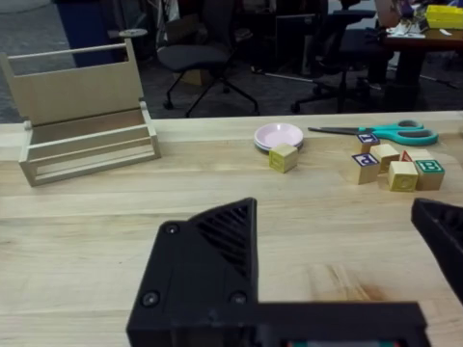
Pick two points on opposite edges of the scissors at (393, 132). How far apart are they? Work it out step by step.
Real span ≈ 18.0 cm
Edge pixels: (326, 132), (436, 132)
Span in pixels = 436 − 326 = 110 px
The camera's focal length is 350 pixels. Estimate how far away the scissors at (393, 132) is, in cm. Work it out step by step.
Depth = focal length × real span / span in pixels = 350 × 18.0 / 110 = 57.3 cm
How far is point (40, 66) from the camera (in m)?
4.087
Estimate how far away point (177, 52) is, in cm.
255.9
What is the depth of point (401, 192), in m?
0.475
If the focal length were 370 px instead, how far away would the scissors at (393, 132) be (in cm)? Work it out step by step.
Depth = focal length × real span / span in pixels = 370 × 18.0 / 110 = 60.5 cm
